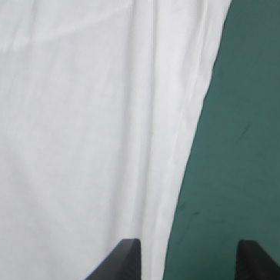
TCP lateral offset to the T-shirt near (x=54, y=138): left: 11 cm
forward reach from the gripper tips to the T-shirt near (x=54, y=138): 20 cm
